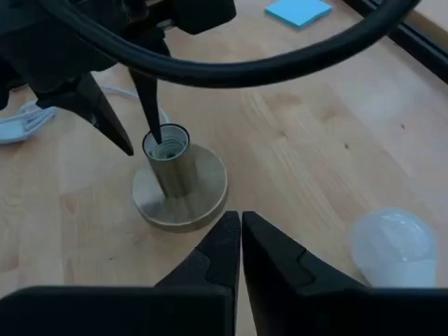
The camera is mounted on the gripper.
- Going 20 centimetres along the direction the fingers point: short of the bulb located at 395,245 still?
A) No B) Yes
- A) No
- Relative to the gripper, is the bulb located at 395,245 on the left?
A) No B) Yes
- A) No
